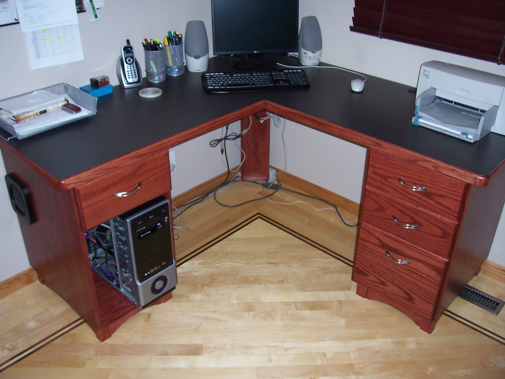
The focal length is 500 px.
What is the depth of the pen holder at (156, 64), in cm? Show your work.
Opposite edges: (154, 50), (156, 82)
True size across the line of sight ≈ 14.1 cm
Apparent size = sqrt((156 - 154)^2 + (82 - 50)^2) = 32 px
Depth = focal length * true size / apparent size = 500 * 14.1 / 32 = 220.3 cm
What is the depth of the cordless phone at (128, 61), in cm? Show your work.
Opposite edges: (127, 38), (136, 86)
True size across the line of sight ≈ 20.7 cm
Apparent size = sqrt((136 - 127)^2 + (86 - 38)^2) = 49 px
Depth = focal length * true size / apparent size = 500 * 20.7 / 49 = 211.2 cm
